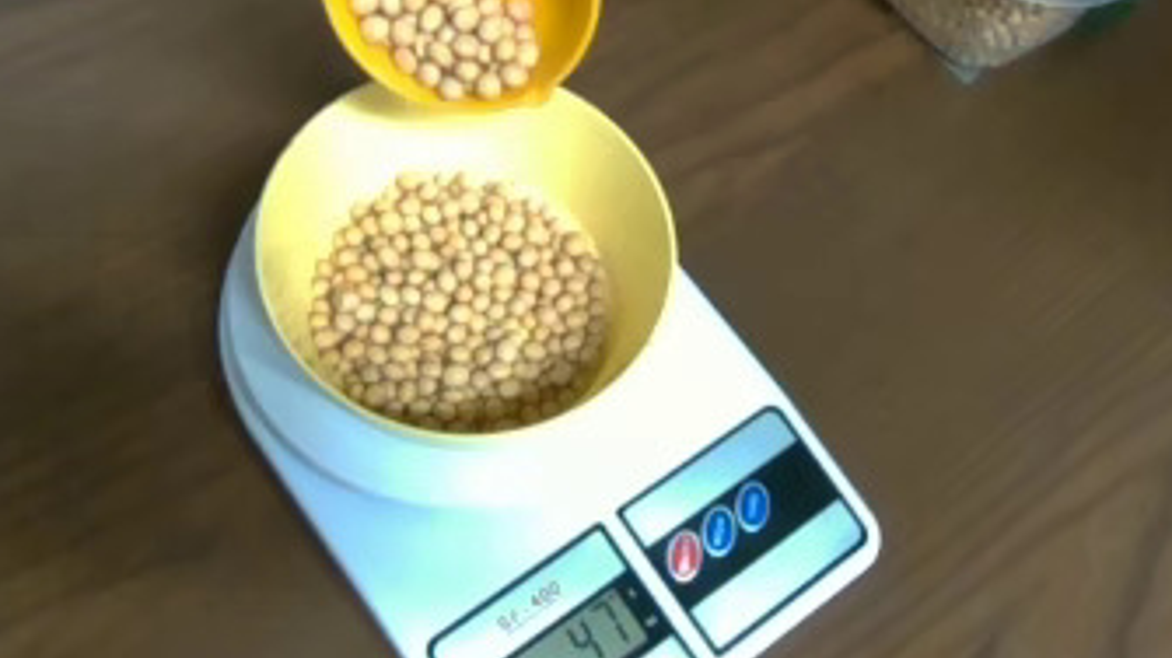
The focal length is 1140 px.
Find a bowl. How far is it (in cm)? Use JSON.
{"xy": [554, 148], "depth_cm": 35.9}
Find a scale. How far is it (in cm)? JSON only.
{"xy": [586, 565], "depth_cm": 35.5}
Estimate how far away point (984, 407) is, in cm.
41.5
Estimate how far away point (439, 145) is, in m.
0.364
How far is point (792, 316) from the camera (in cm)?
42.1
